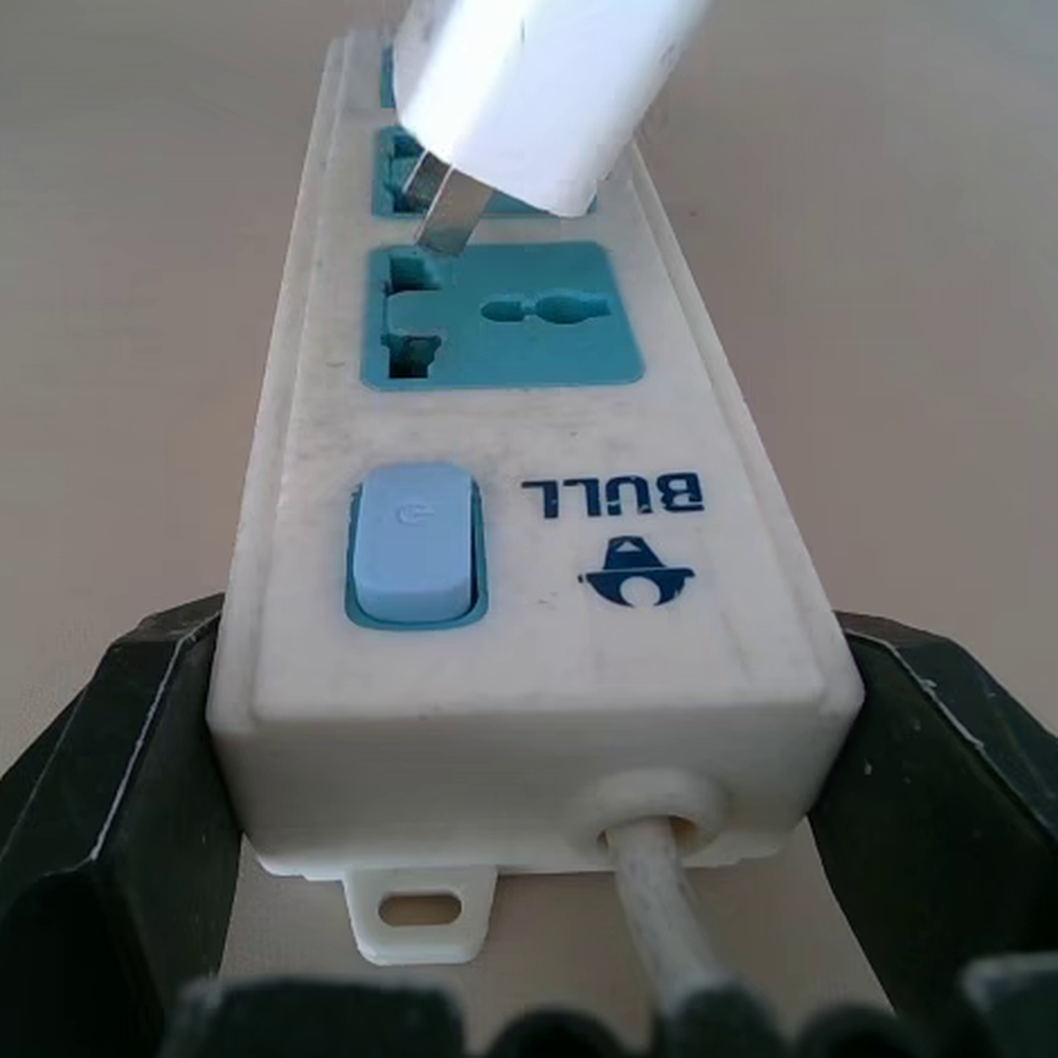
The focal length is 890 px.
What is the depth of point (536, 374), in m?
0.101
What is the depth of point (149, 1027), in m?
0.063
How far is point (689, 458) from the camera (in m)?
0.092
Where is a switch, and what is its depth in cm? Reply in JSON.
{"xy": [413, 543], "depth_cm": 8.0}
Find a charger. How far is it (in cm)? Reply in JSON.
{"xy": [543, 77], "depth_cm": 8.7}
